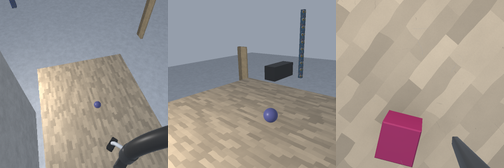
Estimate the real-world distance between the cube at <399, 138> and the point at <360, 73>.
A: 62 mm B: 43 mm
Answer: A
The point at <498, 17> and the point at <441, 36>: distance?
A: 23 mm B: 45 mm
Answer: B
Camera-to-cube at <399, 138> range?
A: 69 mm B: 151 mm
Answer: B
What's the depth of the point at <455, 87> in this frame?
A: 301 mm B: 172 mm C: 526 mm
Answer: B
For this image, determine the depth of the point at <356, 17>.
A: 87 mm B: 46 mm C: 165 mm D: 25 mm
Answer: C
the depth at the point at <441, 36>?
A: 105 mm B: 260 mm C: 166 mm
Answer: C
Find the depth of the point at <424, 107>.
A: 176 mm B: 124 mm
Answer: A
